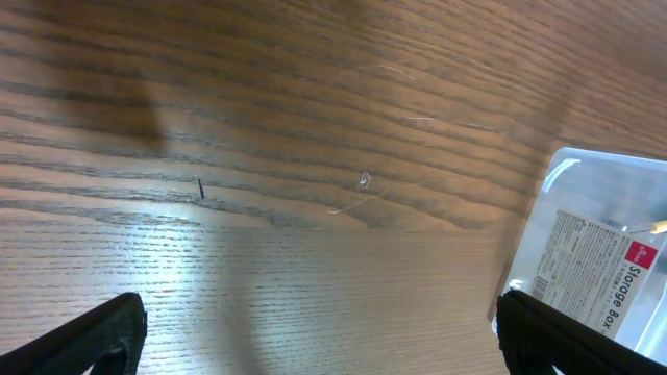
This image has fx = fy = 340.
[INFO] TCP lateral offset to the white label at 596,264: 16.4 centimeters right
